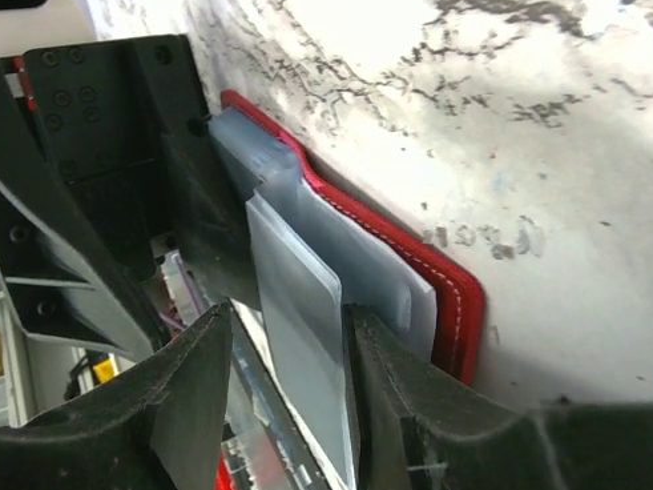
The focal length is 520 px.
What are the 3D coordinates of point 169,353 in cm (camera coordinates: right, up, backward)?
(-3.1, -2.2, -10.3)

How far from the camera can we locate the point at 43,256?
0.19 metres

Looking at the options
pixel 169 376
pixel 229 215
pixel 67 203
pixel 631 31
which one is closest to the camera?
pixel 631 31

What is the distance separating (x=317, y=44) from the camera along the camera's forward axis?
138mm

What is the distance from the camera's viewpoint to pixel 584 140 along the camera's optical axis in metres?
0.07

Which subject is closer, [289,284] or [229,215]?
[289,284]

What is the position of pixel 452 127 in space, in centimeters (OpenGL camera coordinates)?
(2.4, 2.2, -10.0)

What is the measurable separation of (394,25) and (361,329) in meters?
0.07

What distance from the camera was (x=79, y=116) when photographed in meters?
0.20

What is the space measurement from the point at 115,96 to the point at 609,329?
0.20 meters

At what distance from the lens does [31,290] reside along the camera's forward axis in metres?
0.19

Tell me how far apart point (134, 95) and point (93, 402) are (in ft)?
0.54

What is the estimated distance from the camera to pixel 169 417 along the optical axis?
3.19 inches

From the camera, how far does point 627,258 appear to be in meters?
0.08

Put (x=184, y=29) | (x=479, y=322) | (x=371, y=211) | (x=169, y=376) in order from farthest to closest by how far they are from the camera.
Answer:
(x=184, y=29) > (x=371, y=211) > (x=479, y=322) > (x=169, y=376)

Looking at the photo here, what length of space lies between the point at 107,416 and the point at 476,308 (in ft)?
0.24

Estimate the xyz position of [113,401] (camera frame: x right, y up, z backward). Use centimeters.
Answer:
(-3.3, -2.4, -8.0)

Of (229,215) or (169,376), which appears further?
(229,215)

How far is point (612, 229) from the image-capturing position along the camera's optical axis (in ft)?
0.25

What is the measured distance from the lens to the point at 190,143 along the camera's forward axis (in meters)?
0.20

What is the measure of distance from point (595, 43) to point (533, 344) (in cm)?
5.6

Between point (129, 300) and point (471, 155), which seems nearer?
point (471, 155)

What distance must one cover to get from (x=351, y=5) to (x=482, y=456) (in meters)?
0.10
